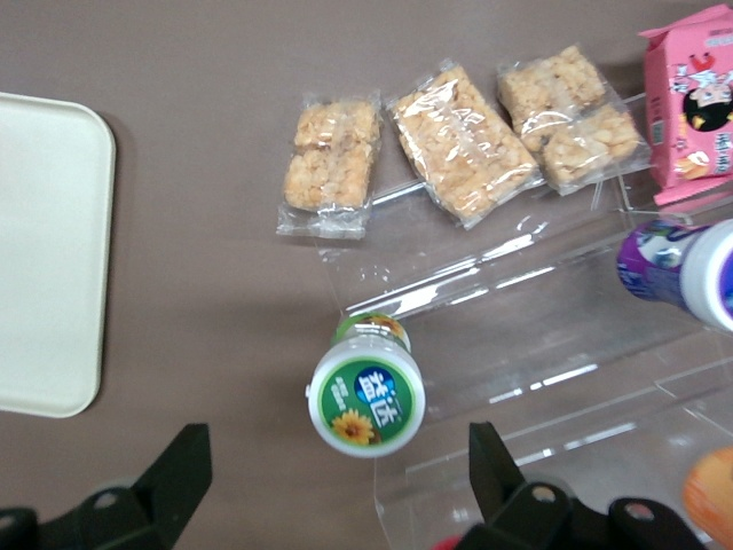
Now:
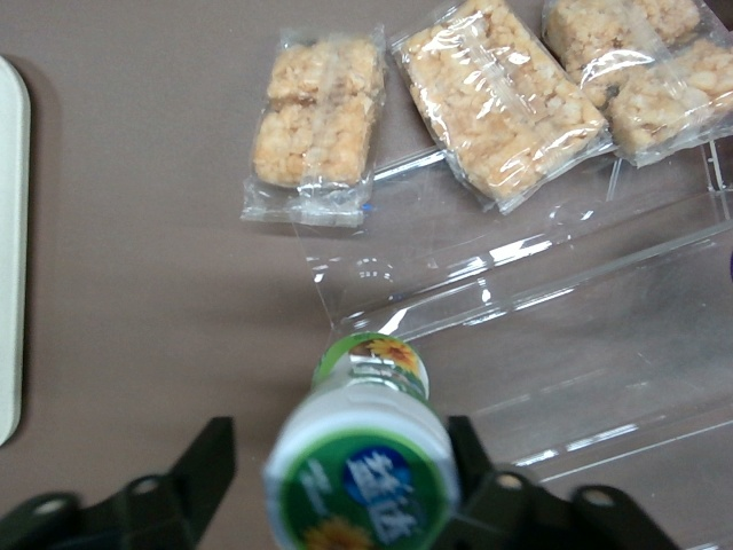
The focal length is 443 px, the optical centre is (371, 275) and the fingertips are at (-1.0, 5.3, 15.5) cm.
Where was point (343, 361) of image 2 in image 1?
[351, 329]
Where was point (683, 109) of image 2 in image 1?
[589, 156]
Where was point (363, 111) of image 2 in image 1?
[364, 155]
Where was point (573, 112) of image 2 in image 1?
[513, 158]
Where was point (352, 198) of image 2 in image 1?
[356, 218]
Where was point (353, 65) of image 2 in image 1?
[357, 122]
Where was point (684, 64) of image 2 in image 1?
[593, 123]
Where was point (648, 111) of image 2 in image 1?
[567, 157]
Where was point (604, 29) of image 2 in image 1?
[537, 96]
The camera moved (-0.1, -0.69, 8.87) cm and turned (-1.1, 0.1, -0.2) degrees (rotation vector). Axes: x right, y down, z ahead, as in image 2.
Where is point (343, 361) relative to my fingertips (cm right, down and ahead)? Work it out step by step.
Same point in image 1: (351, 329)
Lens distortion: small
With the camera's turn undone = (351, 329) rotated by (1.1, -0.1, 0.2) degrees = (350, 320)
Parallax in y = 320 − 361 = -41 px
Pixels from centre = 320 − 275 = 45 px
Depth = (focal length × move down − pixels from centre × move ahead) / parallax = (443 × (-0.69) − 45 × 8.87) / (-41) = (-305.67 − 399.15) / (-41) = -704.82 / (-41) = 17.2 cm
Right of the camera = (x − centre x) × depth / focal length = (343 − 371) × 17.2 / 443 = -1.1 cm
Down from the camera = (y − centre y) × depth / focal length = (361 − 275) × 17.2 / 443 = 3.3 cm
Offset = (right, down, depth) − fingertips = (-1.1, 3.3, 17.2) − (-1.0, 5.3, 15.5) = (-0.1, -2.0, 1.7) cm
Between the fingers? no
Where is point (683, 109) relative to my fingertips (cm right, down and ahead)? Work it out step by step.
Same point in image 1: (589, 156)
Lens distortion: small
With the camera's turn undone = (589, 156) rotated by (1.1, -0.1, 0.2) degrees = (590, 148)
Parallax in x = 590 − 683 = -93 px
Pixels from centre = 590 − 371 = 219 px
Depth = (focal length × move right − pixels from centre × move ahead) / parallax = (443 × (-0.1) − 219 × 8.87) / (-93) = (-44.3 − 1942.53) / (-93) = -1986.83 / (-93) = 21.4 cm
Right of the camera ≈ 15.3 cm
Down from the camera ≈ -8.1 cm
Offset = (right, down, depth) − fingertips = (15.3, -8.1, 21.4) − (-1.0, 5.3, 15.5) = (16.3, -13.4, 5.9) cm
Between the fingers? no
